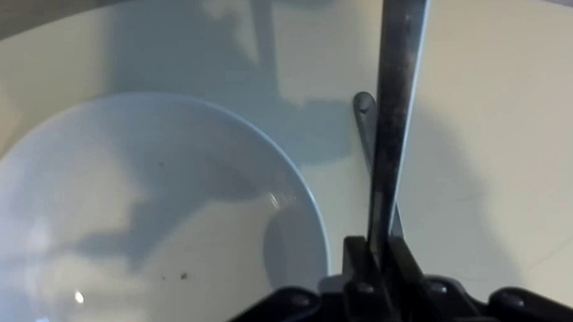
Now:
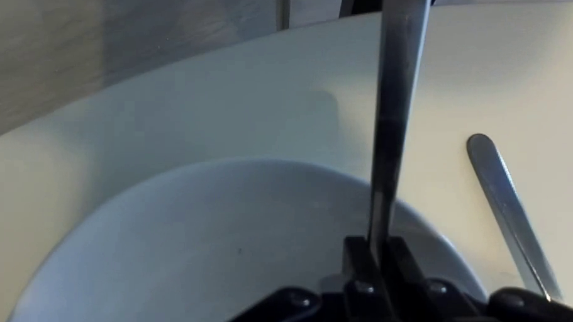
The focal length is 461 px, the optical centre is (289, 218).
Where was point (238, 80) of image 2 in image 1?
[176, 24]
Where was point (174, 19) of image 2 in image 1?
out of view
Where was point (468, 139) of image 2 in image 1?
[354, 97]
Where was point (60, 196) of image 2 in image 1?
[25, 104]
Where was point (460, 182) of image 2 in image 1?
[343, 129]
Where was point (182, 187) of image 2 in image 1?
[106, 109]
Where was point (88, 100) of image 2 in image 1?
[51, 27]
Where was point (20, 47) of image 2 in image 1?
out of view
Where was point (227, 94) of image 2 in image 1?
[166, 35]
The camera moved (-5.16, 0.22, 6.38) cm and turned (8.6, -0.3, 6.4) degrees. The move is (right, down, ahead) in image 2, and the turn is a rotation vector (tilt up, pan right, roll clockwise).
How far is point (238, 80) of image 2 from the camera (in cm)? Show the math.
Same point in image 1: (176, 24)
Lens distortion: small
Corrected for the turn = (176, 24) rotated by (-8.6, 0.3, -6.4) degrees = (168, 114)
Shift in x = 168 - 238 = -70 px
Pixels from centre = 168 - 289 = -121 px
Depth = (focal length · move right - pixels from centre · move ahead) / shift = (461 · (-5.16) - (-121) · 6.38) / (-70) = (-2378.76 - (-771.98)) / (-70) = -1606.78 / (-70) = 23.0 cm
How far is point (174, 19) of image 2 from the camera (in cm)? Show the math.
Same point in image 1: out of view, so can't triangulate
Estimated depth ≈ 112.2 cm
